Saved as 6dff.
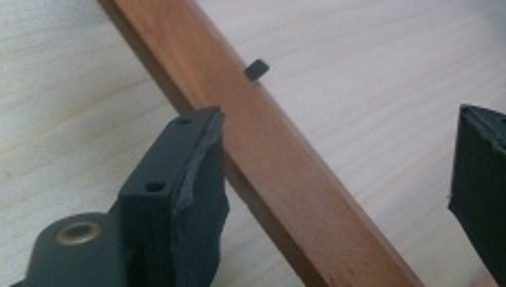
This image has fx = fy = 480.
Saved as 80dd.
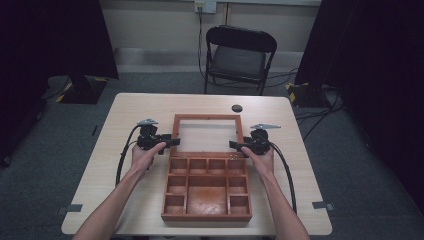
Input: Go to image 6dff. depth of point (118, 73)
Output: I'd estimate 17.0 cm.
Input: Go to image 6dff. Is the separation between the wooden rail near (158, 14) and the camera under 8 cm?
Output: Nope
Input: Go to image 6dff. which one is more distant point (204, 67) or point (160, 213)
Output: The more distant is point (204, 67).
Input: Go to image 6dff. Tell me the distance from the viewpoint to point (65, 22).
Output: It's about 17.5 cm away.
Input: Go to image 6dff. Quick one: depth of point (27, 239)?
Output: It's roughly 13.3 cm from the lens.
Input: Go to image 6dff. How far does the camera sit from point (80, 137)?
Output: 15.3 cm, roughly.
